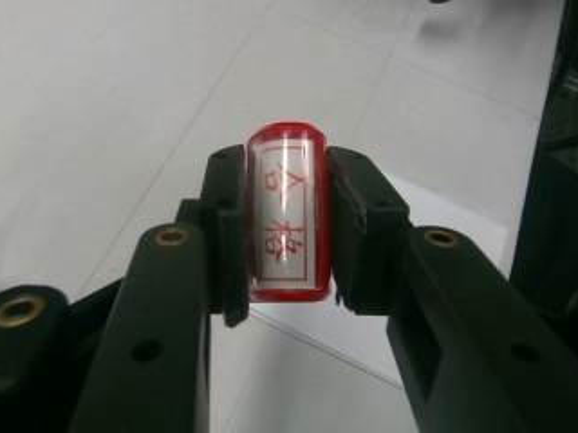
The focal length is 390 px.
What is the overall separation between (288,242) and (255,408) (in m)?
0.11

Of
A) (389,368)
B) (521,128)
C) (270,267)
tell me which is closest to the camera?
(270,267)

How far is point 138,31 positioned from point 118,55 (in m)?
0.02

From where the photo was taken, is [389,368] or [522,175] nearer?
[389,368]

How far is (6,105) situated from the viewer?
21.7 cm

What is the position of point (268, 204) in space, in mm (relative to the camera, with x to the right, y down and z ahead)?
(-6, -3, 104)

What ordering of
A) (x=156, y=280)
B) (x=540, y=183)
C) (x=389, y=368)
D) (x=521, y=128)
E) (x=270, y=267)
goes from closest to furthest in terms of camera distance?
(x=156, y=280), (x=270, y=267), (x=389, y=368), (x=521, y=128), (x=540, y=183)

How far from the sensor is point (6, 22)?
23.8 centimetres

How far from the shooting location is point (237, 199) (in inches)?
3.47

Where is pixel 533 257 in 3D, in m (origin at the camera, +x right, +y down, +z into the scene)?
(0.211, 0.035, 0.355)

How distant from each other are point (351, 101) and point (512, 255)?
12.9 cm

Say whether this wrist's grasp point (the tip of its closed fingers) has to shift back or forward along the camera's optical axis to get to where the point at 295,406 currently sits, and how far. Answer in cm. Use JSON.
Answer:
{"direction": "forward", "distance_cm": 7.5}

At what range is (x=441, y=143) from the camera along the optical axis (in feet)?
0.82

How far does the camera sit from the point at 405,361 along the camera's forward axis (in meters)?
0.08

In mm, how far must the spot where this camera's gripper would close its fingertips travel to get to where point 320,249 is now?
18

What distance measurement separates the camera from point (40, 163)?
207mm

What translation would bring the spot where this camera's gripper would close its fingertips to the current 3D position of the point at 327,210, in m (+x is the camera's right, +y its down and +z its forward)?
(0.014, 0.003, -0.001)

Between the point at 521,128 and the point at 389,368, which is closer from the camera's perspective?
the point at 389,368

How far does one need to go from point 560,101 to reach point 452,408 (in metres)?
1.41

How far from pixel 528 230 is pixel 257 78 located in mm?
273

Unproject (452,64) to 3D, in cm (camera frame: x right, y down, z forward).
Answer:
(11.2, -10.6, 28.0)

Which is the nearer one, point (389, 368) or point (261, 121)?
point (389, 368)

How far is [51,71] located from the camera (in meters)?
0.23

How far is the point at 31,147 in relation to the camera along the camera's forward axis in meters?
0.21

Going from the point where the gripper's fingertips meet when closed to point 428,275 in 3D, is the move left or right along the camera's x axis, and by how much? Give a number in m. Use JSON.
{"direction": "right", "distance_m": 0.029}

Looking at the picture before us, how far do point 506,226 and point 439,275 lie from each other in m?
0.19

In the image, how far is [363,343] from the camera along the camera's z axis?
7.68 inches
